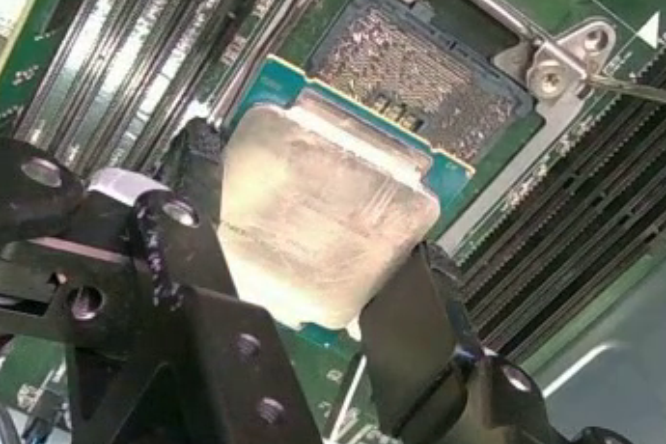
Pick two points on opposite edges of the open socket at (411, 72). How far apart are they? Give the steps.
Actual span ≈ 5.1 cm
Endpoints: (333, 25), (508, 131)
Apparent span = √((508 - 333)² + (131 - 25)²) = 205 px
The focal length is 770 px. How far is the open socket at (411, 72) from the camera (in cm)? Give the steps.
Depth = focal length · actual span / apparent span = 770 · 5.1 / 205 = 19.2 cm
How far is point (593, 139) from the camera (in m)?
0.19
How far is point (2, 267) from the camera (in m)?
0.10
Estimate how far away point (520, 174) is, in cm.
19.6
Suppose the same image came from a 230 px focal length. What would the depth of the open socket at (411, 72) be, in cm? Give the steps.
Depth = focal length · actual span / apparent span = 230 · 5.1 / 205 = 5.7 cm
